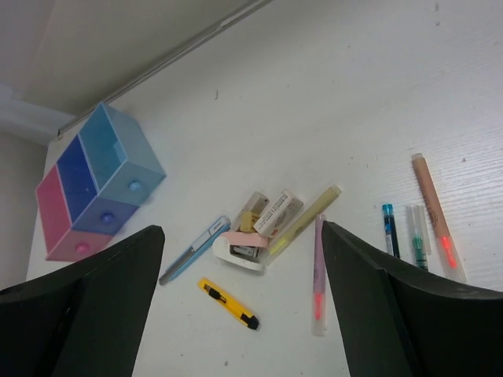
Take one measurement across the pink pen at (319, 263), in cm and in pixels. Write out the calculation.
True span ≈ 12.1 cm
Edges: (317, 335), (322, 214)
Apparent span = √((322 − 317)² + (335 − 214)²) = 121 px
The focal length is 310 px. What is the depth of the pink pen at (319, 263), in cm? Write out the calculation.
Distance from the camera = focal length × true span ÷ apparent span = 310 × 12.1 ÷ 121 = 31.0 cm
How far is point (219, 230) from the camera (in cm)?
39.8
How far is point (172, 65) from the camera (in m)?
0.569
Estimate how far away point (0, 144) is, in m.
0.775
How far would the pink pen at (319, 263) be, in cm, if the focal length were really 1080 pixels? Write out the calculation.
Distance from the camera = focal length × true span ÷ apparent span = 1080 × 12.1 ÷ 121 = 108.0 cm
